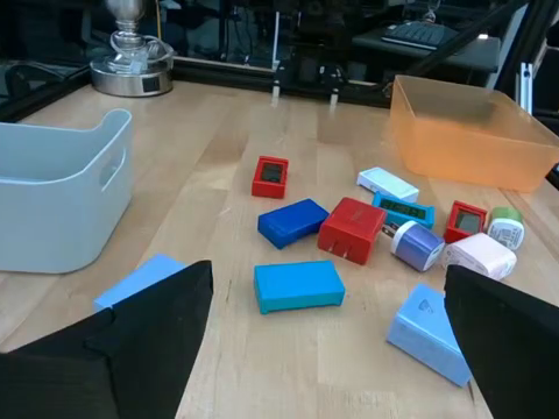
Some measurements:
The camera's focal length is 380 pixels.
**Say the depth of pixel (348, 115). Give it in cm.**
65.0 centimetres

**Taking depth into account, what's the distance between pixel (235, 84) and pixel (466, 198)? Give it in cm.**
46.1 centimetres

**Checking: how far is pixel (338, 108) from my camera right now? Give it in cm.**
67.4 centimetres

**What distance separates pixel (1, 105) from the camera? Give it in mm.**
480 millimetres

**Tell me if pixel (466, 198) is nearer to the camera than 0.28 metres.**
No

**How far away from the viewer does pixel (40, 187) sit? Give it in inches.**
9.1 inches

